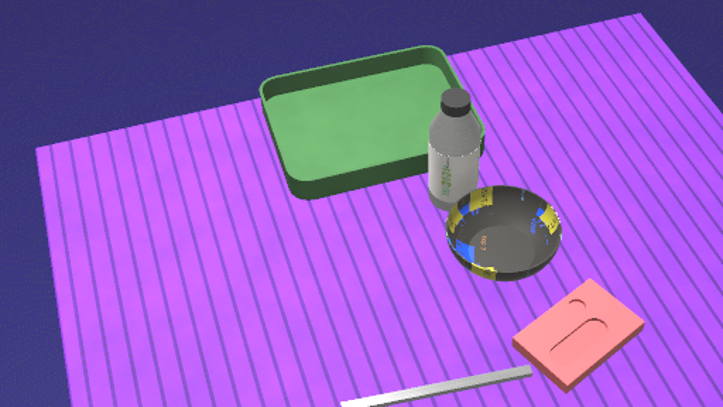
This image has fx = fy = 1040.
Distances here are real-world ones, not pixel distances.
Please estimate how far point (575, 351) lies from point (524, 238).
around 6 inches
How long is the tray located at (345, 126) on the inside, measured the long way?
around 9 inches
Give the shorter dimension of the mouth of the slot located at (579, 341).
around 1 inch
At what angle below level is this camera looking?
around 47°
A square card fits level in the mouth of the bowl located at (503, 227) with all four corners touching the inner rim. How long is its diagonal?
around 5 inches
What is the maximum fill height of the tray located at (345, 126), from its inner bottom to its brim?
around 1 inch
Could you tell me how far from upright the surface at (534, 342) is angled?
around 89°
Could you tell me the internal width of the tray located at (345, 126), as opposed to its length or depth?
around 7 inches
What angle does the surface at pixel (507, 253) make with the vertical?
around 90°
